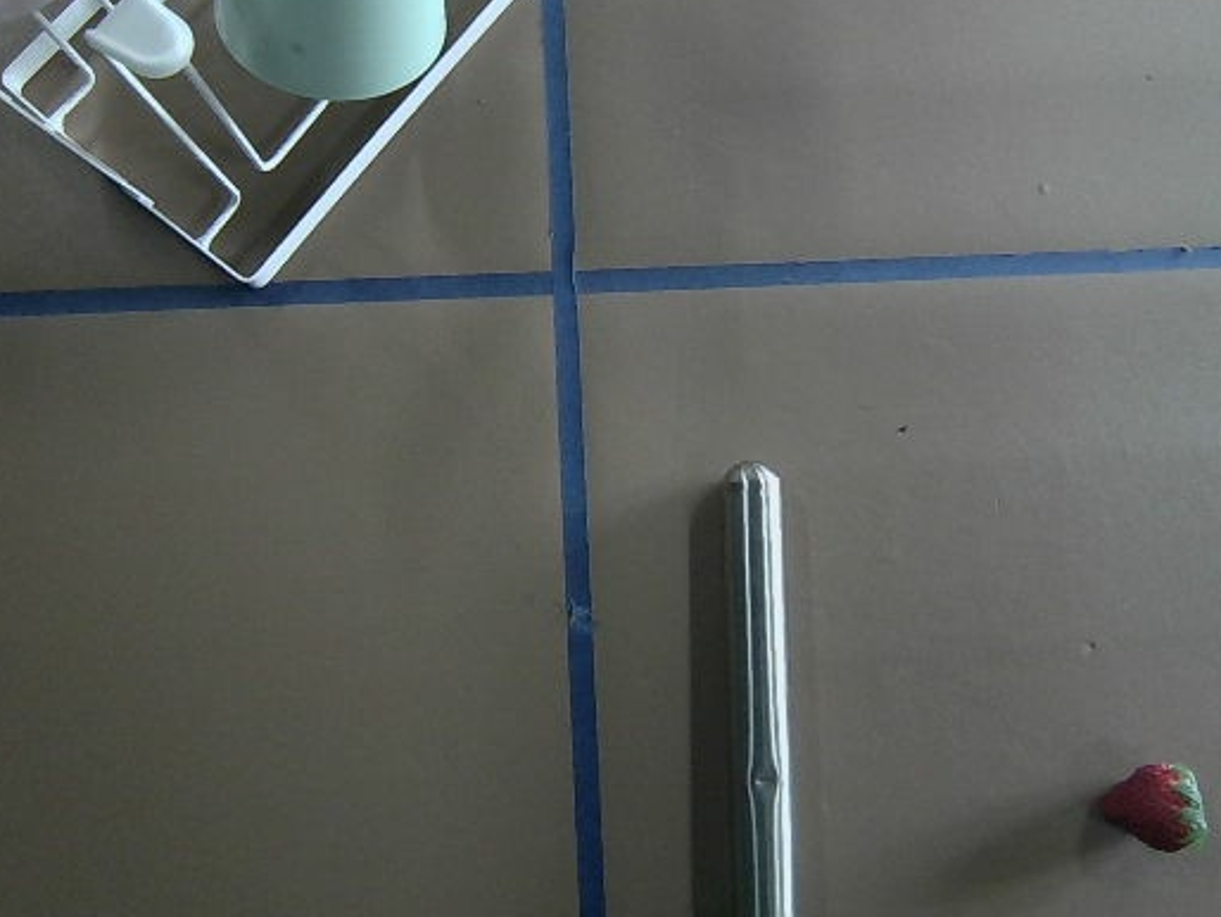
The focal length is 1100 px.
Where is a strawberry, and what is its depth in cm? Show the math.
Location: (1158, 804)
Edges: (1115, 823), (1201, 795)
Span in the image = √((1201 − 1115)² + (823 − 795)²) = 90 px
Real span ≈ 3.4 cm
Distance from the camera = focal length × real span / span in the image = 1100 × 3.4 / 90 = 41.6 cm
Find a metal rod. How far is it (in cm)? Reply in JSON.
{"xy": [756, 542], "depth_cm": 42.6}
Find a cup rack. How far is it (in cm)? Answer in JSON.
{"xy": [238, 162], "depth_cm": 44.6}
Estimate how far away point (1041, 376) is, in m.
0.46
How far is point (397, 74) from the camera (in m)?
0.36
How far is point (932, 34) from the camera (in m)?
0.48
